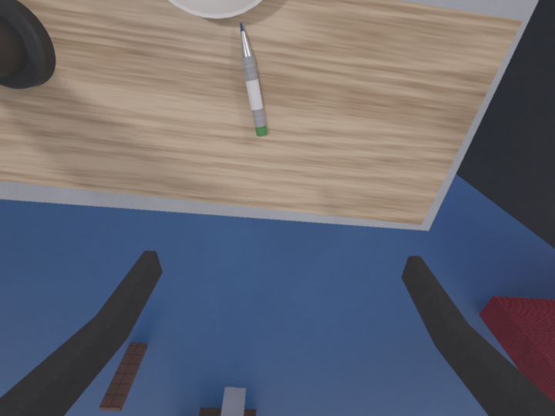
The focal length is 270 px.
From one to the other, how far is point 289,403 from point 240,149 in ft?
8.32

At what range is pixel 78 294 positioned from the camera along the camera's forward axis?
155.2 cm

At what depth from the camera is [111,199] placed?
0.41 meters

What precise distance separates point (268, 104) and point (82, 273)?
160.5 cm

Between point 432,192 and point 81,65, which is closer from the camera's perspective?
point 81,65

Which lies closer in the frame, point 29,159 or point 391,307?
point 29,159

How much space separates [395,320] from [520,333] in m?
0.59

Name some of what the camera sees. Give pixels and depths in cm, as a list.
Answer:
- marker (253, 85): 31.3 cm

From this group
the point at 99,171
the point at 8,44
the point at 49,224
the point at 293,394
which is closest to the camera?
the point at 8,44

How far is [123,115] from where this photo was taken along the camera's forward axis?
1.127 ft

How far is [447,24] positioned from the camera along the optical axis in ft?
0.97

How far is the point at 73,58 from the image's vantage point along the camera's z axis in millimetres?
310

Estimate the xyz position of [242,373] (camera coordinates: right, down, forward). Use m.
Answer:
(-0.257, 1.210, 2.005)

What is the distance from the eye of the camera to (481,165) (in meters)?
0.62

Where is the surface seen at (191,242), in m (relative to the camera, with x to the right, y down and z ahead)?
(-0.425, 0.170, 1.357)

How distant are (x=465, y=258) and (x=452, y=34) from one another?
144.6 cm

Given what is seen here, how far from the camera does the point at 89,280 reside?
1.49 metres

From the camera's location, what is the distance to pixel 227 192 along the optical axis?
1.318 ft
